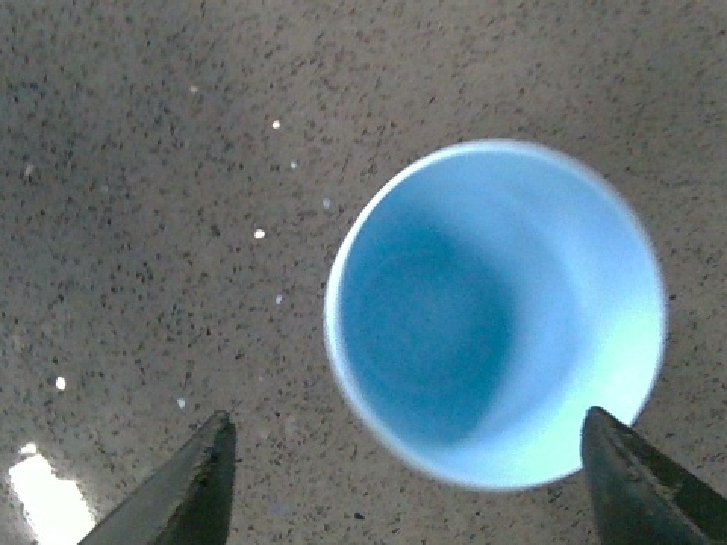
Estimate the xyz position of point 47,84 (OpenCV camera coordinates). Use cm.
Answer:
(-11.5, -6.9, 22.0)

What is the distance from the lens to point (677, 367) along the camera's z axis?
240mm

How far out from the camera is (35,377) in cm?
21.3

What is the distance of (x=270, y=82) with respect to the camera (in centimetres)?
22.9

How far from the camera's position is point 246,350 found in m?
0.222

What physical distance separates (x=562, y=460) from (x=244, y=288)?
0.127 metres

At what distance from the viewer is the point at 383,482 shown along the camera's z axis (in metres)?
0.224

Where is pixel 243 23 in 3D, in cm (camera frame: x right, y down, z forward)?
(-4.5, -9.4, 23.0)

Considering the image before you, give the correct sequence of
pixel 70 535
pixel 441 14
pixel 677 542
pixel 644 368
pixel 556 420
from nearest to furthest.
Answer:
pixel 677 542 < pixel 644 368 < pixel 556 420 < pixel 70 535 < pixel 441 14

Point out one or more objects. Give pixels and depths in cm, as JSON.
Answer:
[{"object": "cup", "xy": [496, 315], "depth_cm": 22.8}]

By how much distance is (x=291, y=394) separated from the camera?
0.222 meters

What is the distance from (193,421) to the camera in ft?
0.716

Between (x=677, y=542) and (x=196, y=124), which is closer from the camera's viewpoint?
(x=677, y=542)

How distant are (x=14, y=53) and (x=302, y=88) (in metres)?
0.105

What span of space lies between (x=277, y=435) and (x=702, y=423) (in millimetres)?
169

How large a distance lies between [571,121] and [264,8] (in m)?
0.128

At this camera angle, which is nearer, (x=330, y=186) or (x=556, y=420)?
(x=556, y=420)

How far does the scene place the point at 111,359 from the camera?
21.6cm
